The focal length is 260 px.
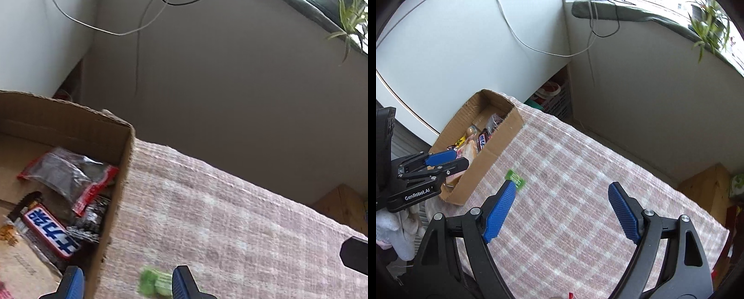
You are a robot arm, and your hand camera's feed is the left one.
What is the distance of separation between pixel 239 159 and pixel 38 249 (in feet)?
2.475

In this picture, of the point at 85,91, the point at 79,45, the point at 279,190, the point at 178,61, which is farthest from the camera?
the point at 279,190

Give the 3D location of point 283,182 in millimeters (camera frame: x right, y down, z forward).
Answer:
(375, 104, 917)

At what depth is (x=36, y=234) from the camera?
176 millimetres

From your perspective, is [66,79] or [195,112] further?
[195,112]

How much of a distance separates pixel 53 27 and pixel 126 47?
26.6cm

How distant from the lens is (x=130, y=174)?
0.889ft

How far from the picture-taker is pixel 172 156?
0.303m

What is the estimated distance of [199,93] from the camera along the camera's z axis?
0.699 meters

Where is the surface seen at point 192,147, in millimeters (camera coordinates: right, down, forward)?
(29, -8, 849)

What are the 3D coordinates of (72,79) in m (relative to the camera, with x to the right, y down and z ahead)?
(-0.302, -0.211, 0.672)

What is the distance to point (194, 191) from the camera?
0.286m

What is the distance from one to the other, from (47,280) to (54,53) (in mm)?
409

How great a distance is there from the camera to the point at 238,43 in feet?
1.909

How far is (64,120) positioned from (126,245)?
5.28 inches

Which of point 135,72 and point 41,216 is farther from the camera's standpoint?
point 135,72

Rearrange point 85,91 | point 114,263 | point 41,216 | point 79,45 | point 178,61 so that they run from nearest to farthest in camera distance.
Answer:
point 41,216 → point 114,263 → point 79,45 → point 178,61 → point 85,91

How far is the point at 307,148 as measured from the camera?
0.782 metres

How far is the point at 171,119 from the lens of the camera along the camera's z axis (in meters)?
0.779

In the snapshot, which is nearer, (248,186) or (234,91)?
(248,186)

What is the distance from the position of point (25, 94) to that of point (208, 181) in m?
0.215

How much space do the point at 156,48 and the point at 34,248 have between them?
22.08 inches

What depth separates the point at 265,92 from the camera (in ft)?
2.189
